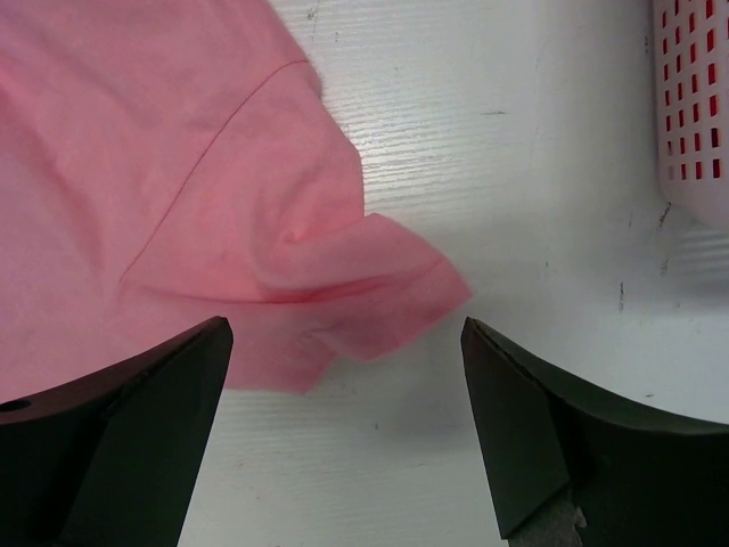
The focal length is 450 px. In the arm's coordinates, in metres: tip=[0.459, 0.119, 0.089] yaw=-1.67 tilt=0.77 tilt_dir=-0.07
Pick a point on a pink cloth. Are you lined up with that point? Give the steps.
Pink cloth: pixel (180, 176)
Where the gripper would land if lowered straight down: (356, 298)
Offset right in the picture: about -0.085 m
Offset up in the picture: about 0.059 m
Picture right, in the arm's axes = (cos(yaw), sin(yaw)) = (cos(-1.67), sin(-1.67)) = (-0.099, -0.995)
Picture up, in the arm's axes = (-sin(yaw), cos(yaw)) = (0.995, -0.099)
Move = offset right * picture right + offset up * picture up = -0.085 * (-0.099, -0.995) + 0.059 * (0.995, -0.099) = (0.067, 0.079) m
Target = tip + move = (0.459, 0.119) + (0.067, 0.079) = (0.526, 0.198) m
Length of the move = sqrt(0.067^2 + 0.079^2) = 0.104 m
Lined up (within 0.02 m)? 0.104 >= 0.02, so no
